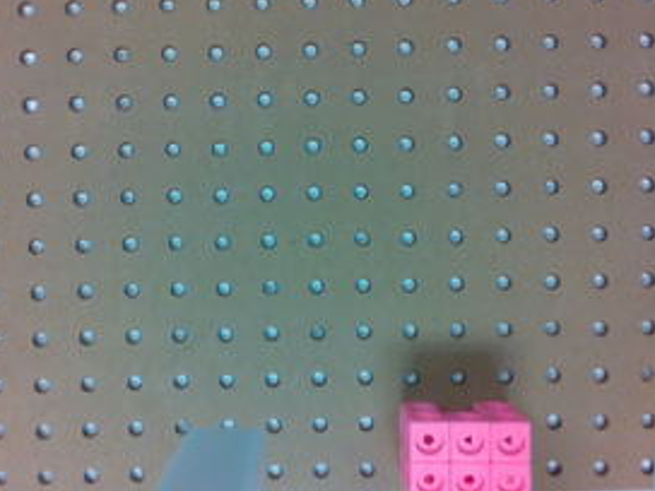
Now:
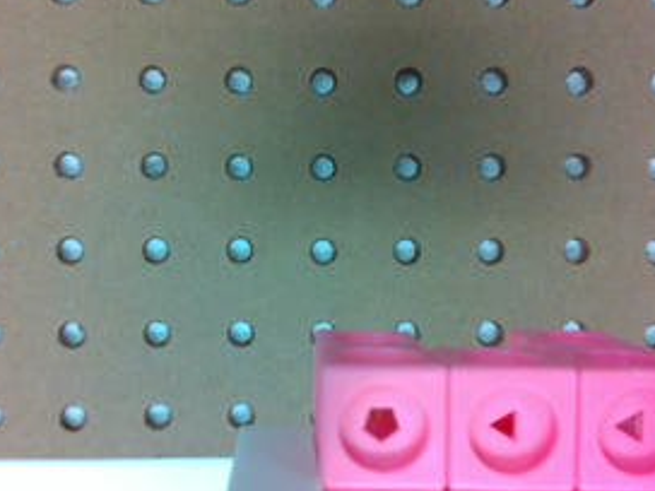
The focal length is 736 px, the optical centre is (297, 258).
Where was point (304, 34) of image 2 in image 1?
[398, 260]
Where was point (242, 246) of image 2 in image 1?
[365, 375]
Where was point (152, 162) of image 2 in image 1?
[316, 330]
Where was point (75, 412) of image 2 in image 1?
[276, 468]
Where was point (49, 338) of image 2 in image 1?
[262, 427]
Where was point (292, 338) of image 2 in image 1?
[395, 426]
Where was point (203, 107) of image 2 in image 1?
[344, 301]
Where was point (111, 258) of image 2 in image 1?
[295, 384]
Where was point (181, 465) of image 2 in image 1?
out of view
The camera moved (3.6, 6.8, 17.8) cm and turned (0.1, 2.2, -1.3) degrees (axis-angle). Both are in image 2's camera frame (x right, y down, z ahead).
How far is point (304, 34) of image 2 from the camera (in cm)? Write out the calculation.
In image 1: (398, 260)
Lens distortion: small
Corrected for the turn = (398, 260) rotated by (-0.1, -2.2, 1.3) degrees = (369, 263)
Shift in y = 263 − 34 = 229 px
Pixels from centre = 263 − 258 = 5 px
Depth = (focal length × move down − pixels from centre × move ahead) / shift = (736 × 6.8 − 5 × 17.8) / 229 = (5004.8 − 89) / 229 = 4915.8 / 229 = 21.5 cm
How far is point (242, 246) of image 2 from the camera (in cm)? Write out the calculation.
In image 1: (365, 375)
Lens distortion: small
Corrected for the turn = (365, 375) rotated by (-0.1, -2.2, 1.3) degrees = (334, 377)
Shift in y = 377 − 246 = 131 px
Pixels from centre = 377 − 258 = 119 px
Depth = (focal length × move down − pixels from centre × move ahead) / shift = (736 × 6.8 − 119 × 17.8) / 131 = (5004.8 − 2118.2) / 131 = 2886.6 / 131 = 22.0 cm
